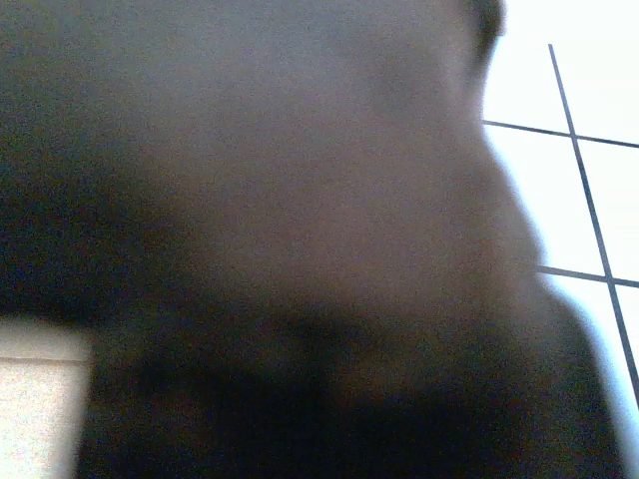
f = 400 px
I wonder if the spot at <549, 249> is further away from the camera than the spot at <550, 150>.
Nope.
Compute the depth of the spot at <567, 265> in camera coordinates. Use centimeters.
19.5 cm.
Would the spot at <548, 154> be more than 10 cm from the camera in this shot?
Yep.
